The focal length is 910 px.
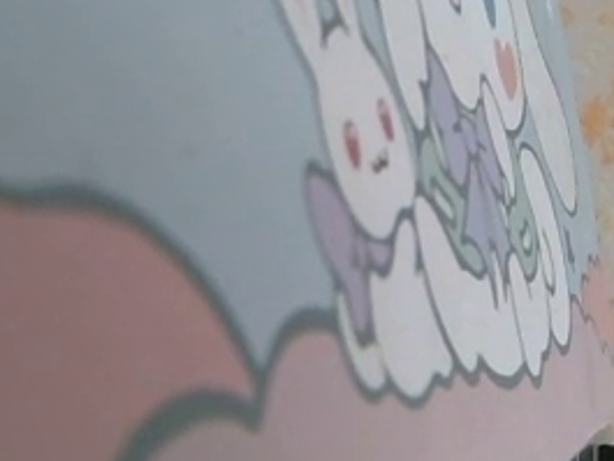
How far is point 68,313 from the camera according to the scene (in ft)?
0.16

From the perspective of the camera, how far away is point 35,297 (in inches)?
1.80

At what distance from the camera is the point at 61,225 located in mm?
48

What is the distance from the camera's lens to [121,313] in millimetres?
51

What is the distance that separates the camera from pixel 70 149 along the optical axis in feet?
0.16
